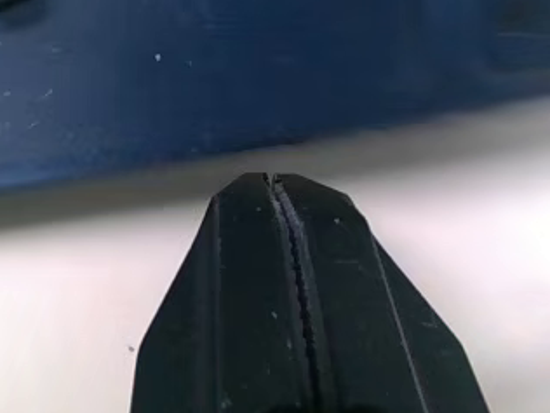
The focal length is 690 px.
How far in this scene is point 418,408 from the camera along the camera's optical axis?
0.061 meters

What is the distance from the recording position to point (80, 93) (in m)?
0.095

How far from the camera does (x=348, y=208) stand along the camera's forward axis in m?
0.083

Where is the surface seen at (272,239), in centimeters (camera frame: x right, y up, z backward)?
(0.0, -0.3, -7.6)

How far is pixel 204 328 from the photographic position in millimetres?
66

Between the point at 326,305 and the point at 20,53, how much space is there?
0.057 m

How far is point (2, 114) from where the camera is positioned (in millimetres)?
94

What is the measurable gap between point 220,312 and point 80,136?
0.138 ft

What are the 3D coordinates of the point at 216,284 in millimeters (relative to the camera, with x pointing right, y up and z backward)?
(-6, -8, -69)

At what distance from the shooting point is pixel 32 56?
0.094 metres

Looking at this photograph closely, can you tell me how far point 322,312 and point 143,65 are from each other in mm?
47

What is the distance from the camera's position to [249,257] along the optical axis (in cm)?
7.3

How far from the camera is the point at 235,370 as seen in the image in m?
0.061

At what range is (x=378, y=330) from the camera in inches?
2.65

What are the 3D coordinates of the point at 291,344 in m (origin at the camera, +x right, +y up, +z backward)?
(0.001, -0.013, -0.065)
